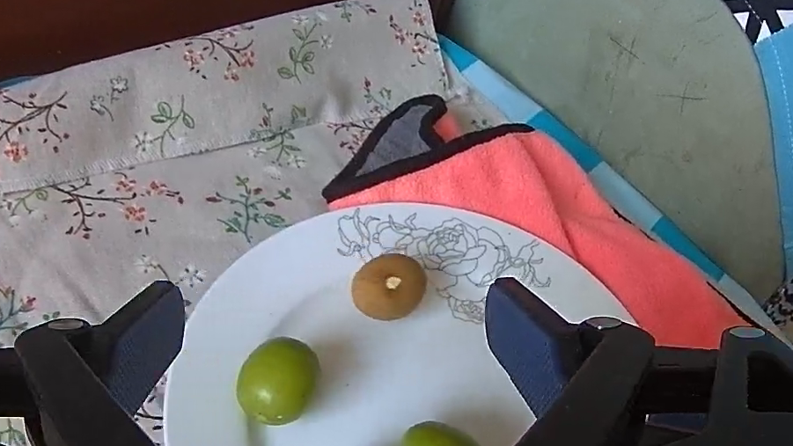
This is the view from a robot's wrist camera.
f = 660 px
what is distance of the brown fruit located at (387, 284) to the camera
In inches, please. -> 10.2 in
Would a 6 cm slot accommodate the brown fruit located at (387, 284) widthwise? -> yes
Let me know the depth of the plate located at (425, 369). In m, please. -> 0.253 m
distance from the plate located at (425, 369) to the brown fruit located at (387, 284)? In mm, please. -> 39 mm
